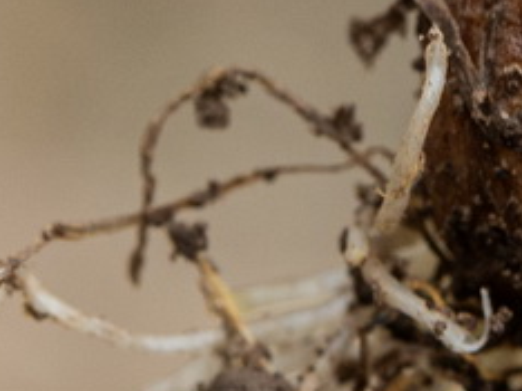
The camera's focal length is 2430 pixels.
In this image, the depth of the root at x=395, y=213 is roughly twelve centimetres.
From the lens, point x=478, y=193 is about twelve centimetres away.
The distance from the camera to point x=458, y=1 is twelve centimetres.
The distance between the lens and point x=478, y=72 is twelve centimetres.
Measured from the camera, point x=494, y=72 is twelve centimetres away.
